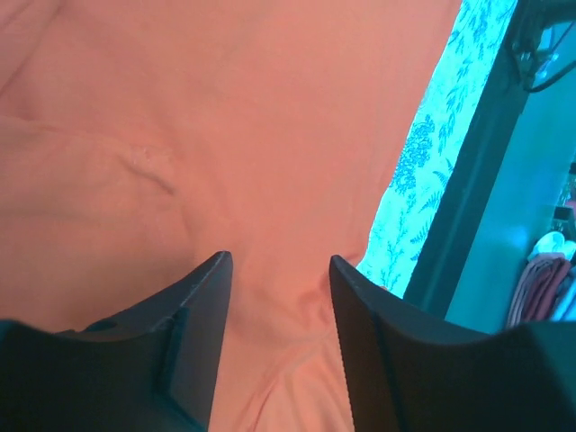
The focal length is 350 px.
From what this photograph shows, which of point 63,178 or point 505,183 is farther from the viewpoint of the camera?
point 505,183

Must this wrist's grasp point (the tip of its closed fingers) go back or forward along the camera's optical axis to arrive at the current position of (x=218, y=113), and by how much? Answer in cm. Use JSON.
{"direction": "forward", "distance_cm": 3.4}

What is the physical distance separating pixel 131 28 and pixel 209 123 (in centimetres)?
5.3

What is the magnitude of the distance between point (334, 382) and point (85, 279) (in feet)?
0.749

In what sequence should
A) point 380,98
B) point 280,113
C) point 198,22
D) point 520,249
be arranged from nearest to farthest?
point 198,22 < point 280,113 < point 380,98 < point 520,249

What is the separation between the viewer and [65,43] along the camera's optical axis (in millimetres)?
134

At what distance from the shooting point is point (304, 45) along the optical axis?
0.212 m

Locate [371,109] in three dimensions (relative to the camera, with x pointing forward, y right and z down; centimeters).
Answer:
(26.5, 6.8, -8.3)

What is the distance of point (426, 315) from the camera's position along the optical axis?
85 mm

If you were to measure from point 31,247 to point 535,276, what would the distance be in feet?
2.419

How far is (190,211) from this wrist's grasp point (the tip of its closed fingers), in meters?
0.061

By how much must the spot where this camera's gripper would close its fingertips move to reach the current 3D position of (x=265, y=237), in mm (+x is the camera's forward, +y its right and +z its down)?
(71, -9, -7)

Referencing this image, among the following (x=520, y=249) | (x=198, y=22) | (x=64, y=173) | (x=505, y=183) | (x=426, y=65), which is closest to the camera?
(x=64, y=173)

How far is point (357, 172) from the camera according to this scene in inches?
10.61

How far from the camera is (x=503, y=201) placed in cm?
50.1

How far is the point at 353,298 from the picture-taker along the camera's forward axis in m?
0.098

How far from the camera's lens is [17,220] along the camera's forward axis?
13.5 centimetres

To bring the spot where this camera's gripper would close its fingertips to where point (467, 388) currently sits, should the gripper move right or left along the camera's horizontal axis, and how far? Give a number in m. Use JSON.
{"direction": "right", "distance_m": 0.025}

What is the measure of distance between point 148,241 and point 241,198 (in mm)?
57

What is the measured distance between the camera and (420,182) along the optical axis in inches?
13.20

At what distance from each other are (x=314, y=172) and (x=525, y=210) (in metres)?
0.514

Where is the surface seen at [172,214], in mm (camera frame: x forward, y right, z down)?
(177, -54, -2)

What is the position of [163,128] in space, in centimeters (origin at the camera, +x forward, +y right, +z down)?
(16.5, -5.5, -4.3)

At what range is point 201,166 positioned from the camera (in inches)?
7.17

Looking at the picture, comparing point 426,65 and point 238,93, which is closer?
point 238,93

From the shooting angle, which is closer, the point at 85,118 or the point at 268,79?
the point at 85,118

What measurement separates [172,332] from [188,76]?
133 mm
